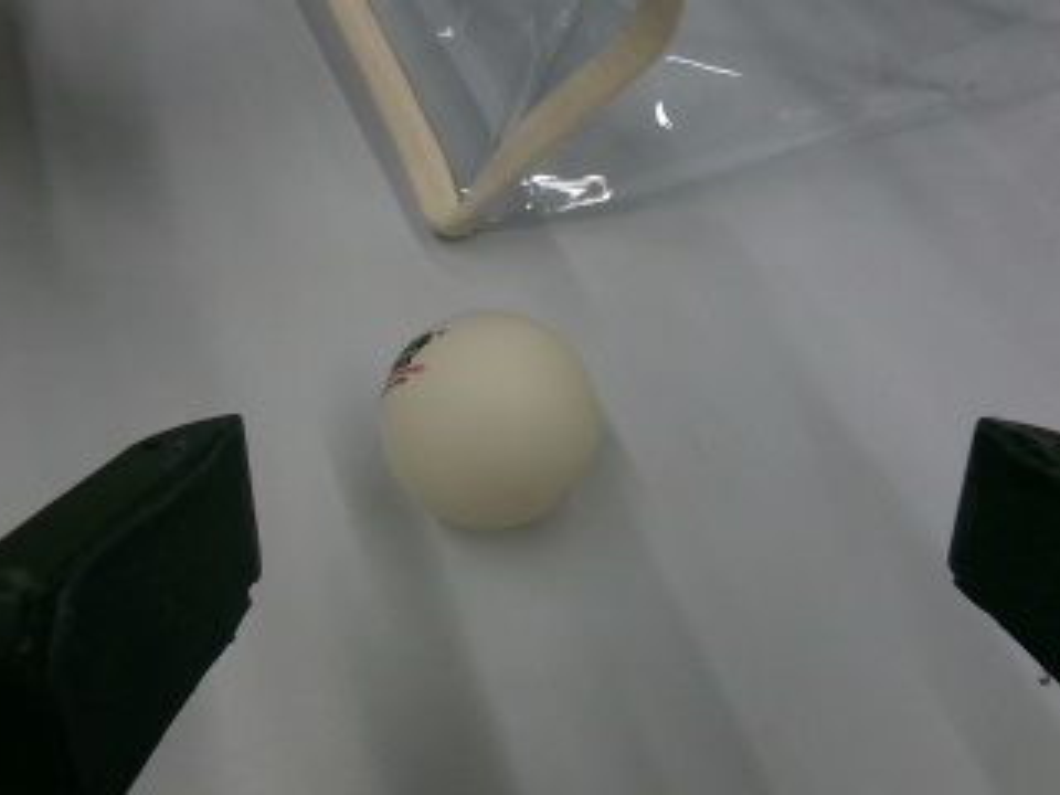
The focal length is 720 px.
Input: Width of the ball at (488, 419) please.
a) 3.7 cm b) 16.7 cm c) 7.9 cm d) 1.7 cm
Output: a)
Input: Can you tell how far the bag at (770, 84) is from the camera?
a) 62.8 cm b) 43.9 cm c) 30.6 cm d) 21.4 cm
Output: d)
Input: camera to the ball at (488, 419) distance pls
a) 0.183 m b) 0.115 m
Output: b)
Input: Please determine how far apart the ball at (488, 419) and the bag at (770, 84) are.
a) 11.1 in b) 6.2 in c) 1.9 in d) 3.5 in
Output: b)
